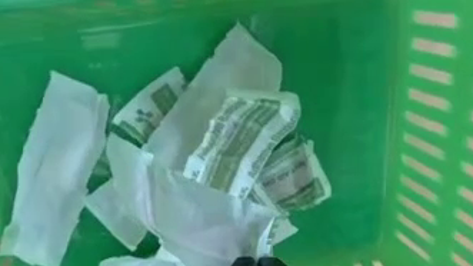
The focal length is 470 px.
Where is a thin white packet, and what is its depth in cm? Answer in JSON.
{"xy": [62, 149], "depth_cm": 13.3}
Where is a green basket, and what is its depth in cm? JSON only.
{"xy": [443, 46], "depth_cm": 11.9}
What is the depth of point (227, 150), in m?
0.128
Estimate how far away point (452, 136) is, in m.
0.124
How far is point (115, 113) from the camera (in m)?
0.133
